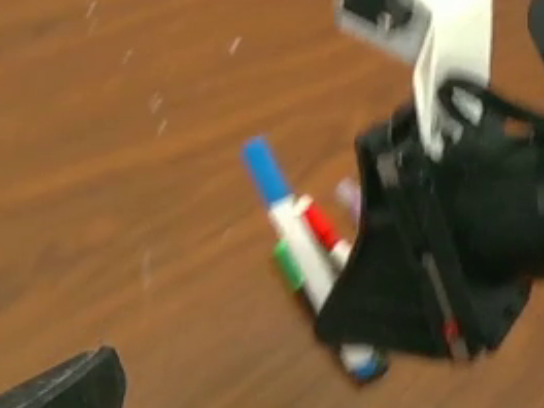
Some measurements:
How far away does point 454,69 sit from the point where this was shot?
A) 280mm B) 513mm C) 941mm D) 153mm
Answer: A) 280mm
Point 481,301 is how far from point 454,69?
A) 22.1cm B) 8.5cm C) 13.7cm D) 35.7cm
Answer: B) 8.5cm
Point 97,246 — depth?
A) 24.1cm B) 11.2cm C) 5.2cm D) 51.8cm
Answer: D) 51.8cm
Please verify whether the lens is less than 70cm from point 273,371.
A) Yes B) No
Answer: A) Yes
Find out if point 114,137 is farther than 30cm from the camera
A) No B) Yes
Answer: B) Yes
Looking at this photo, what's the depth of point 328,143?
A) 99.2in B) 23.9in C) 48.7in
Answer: B) 23.9in
